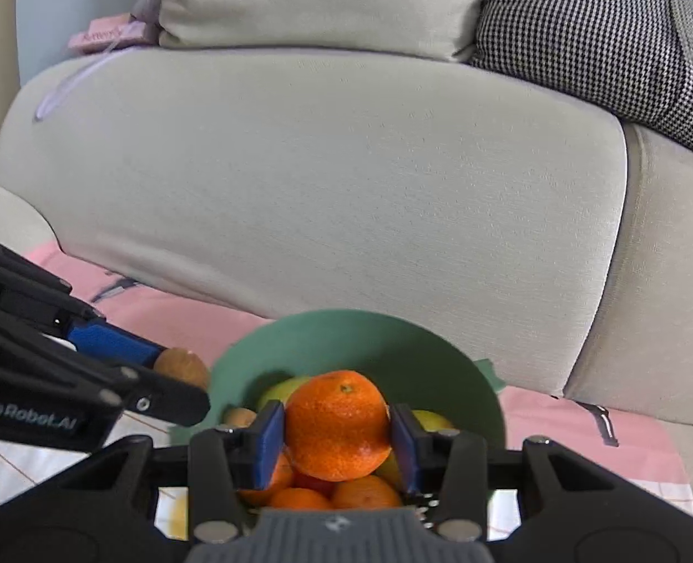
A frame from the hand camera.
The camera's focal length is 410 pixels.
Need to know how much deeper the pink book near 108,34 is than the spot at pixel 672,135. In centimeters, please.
15.6cm
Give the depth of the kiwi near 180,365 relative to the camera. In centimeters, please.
16.9cm
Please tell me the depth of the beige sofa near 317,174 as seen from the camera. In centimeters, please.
40.7cm
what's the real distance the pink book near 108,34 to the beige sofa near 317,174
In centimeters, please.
46.8cm
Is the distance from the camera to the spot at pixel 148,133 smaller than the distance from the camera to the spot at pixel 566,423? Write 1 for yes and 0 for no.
0
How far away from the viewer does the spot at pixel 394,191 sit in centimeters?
39.4cm
